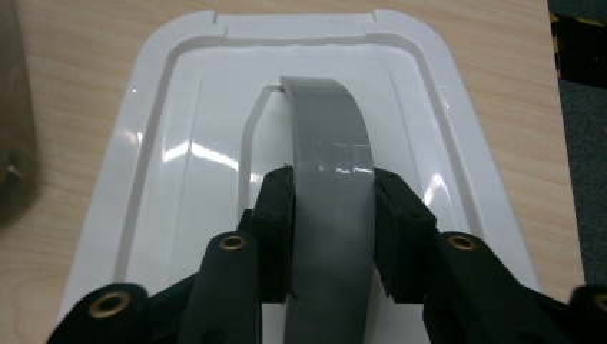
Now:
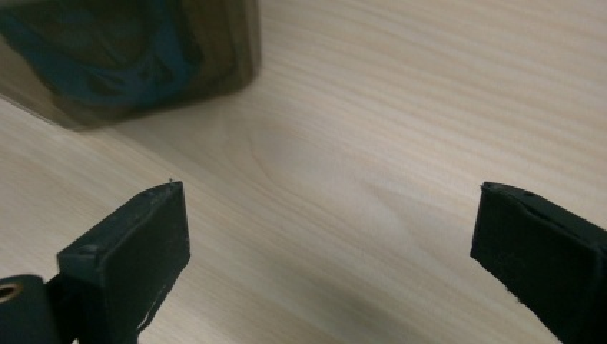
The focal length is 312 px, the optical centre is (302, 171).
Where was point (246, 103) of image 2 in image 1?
[18, 244]
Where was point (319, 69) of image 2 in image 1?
[127, 175]
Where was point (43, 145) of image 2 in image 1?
out of view
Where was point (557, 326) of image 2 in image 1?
on the gripper
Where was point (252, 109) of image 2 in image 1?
[26, 252]
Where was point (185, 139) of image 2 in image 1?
out of view
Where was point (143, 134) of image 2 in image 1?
out of view
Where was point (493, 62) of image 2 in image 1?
hidden
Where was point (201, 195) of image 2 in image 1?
out of view
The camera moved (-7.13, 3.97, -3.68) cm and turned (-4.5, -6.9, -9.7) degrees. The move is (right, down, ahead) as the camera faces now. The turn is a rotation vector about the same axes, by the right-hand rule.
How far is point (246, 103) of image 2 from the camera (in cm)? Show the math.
In image 1: (18, 244)
Lens distortion: small
Corrected for the turn = (18, 244) rotated by (4.5, 6.9, 9.7) degrees = (77, 172)
Parallax in x = 77 − 246 = -169 px
Pixels from centre = 77 − 302 = -225 px
Depth = (focal length × move right − pixels from centre × move ahead) / parallax = (312 × (-7.13) − (-225) × (-3.68)) / (-169) = (-2224.56 − 828) / (-169) = -3052.56 / (-169) = 18.1 cm
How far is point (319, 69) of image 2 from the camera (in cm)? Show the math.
In image 1: (127, 175)
Lens distortion: small
Corrected for the turn = (127, 175) rotated by (4.5, 6.9, 9.7) degrees = (176, 126)
Parallax in x = 176 − 319 = -143 px
Pixels from centre = 176 − 302 = -126 px
Depth = (focal length × move right − pixels from centre × move ahead) / parallax = (312 × (-7.13) − (-126) × (-3.68)) / (-143) = (-2224.56 − 463.68) / (-143) = -2688.24 / (-143) = 18.8 cm
